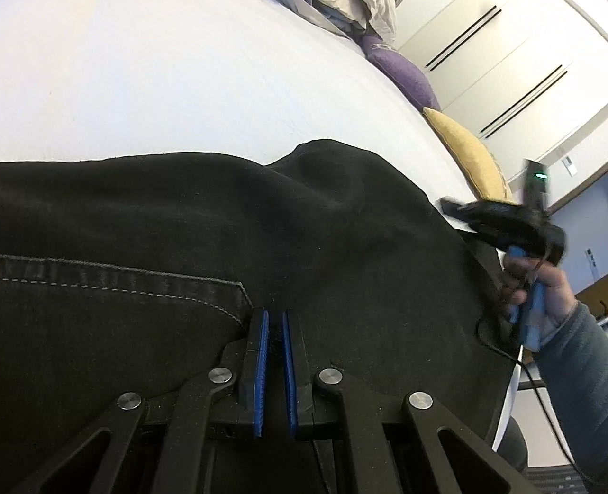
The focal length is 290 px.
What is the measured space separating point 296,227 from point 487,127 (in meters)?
3.32

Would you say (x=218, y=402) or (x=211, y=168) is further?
(x=211, y=168)

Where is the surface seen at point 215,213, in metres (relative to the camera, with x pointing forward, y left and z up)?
(0.128, 0.040, 0.015)

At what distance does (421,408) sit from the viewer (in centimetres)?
6.8

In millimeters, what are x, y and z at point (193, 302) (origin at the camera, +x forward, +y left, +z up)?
(107, 43, -22)

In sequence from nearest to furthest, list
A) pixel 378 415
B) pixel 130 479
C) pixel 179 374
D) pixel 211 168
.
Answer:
1. pixel 130 479
2. pixel 378 415
3. pixel 179 374
4. pixel 211 168

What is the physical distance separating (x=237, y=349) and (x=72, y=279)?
0.07 metres

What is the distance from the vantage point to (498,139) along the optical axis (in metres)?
2.45

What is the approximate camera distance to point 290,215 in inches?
5.89

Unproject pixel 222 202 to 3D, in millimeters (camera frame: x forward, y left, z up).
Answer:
(131, 38, 21)

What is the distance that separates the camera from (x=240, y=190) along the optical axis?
13.7cm

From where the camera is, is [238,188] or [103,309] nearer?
[103,309]

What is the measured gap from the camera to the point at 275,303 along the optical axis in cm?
13.3

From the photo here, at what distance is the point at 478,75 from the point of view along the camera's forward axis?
93.97 inches

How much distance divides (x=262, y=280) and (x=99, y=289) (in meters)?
0.07

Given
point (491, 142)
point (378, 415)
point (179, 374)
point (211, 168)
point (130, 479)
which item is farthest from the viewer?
point (491, 142)

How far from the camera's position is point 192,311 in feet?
0.34

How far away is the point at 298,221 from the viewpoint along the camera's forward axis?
152mm

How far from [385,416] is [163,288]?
0.289 ft

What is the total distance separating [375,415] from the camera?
0.07 m

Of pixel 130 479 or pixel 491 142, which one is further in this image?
pixel 491 142

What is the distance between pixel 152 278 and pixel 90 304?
0.03 m
